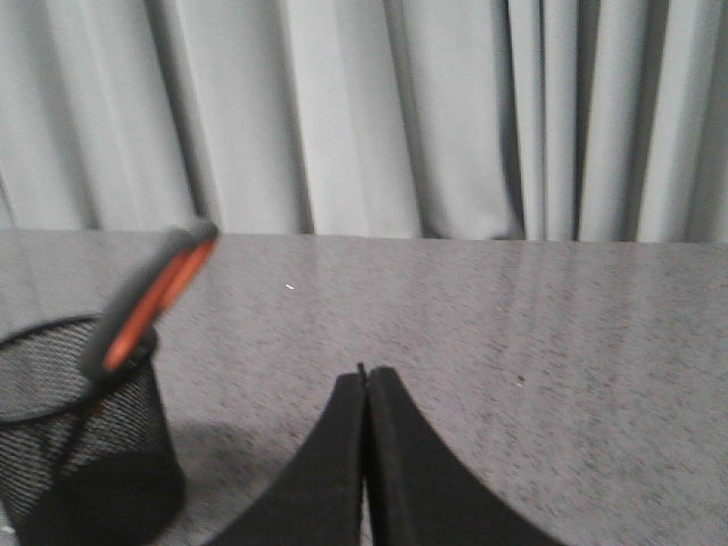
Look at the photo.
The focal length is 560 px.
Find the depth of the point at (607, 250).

553 mm

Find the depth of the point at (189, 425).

357 mm

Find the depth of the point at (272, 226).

689 mm

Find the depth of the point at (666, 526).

267 mm

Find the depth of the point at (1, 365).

278 mm

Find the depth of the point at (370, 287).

522 mm

